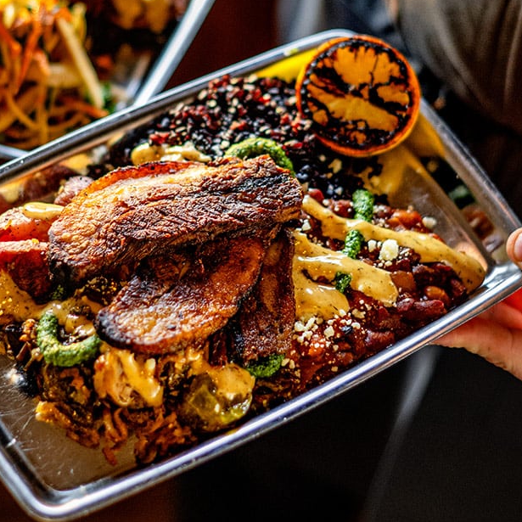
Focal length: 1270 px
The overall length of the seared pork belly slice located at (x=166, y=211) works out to 12 cm.
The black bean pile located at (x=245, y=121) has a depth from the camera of 67 cm.
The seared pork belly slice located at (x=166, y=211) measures 4 cm across.
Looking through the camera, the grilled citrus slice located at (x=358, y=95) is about 68 cm away.
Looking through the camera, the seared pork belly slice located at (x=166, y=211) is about 60 cm away.
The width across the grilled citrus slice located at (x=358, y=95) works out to 6 cm.
